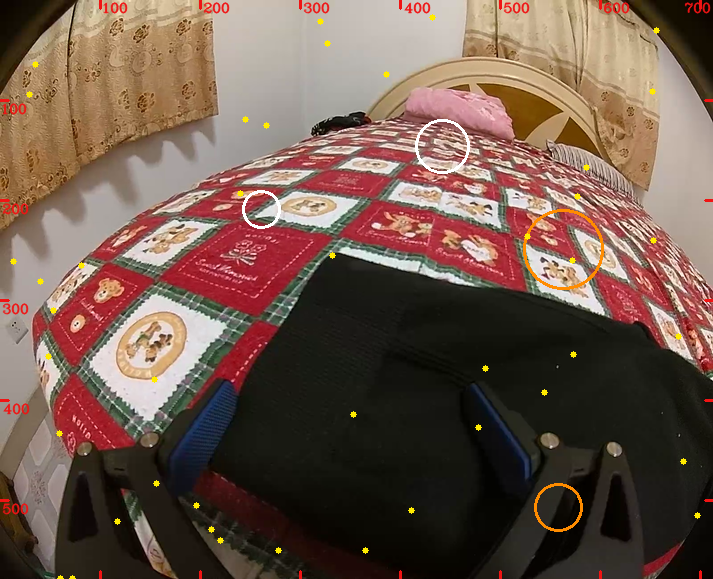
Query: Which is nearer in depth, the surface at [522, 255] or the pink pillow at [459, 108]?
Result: The nearer one is the surface at [522, 255].
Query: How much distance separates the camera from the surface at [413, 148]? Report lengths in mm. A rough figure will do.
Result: 517 millimetres or so.
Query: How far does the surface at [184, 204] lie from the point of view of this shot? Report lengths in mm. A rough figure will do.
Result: 287 millimetres or so.
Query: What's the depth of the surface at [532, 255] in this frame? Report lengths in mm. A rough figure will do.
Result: Its depth is about 206 millimetres.
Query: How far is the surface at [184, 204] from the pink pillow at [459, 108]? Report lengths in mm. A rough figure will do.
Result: My estimate is 1288 millimetres.
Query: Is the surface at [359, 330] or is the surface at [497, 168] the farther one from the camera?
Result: I'd go with the surface at [497, 168].
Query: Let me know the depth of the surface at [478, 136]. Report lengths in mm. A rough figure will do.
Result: It's roughly 952 millimetres from the lens.
